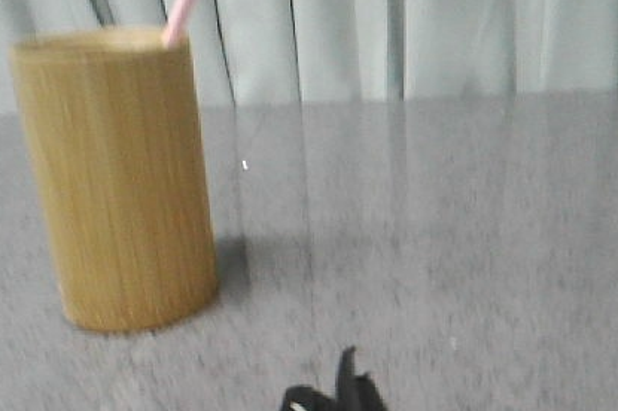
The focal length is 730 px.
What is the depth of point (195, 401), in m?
0.30
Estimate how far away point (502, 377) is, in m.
0.30
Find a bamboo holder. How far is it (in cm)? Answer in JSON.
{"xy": [106, 96], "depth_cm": 31.1}
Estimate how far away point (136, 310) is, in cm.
35.1
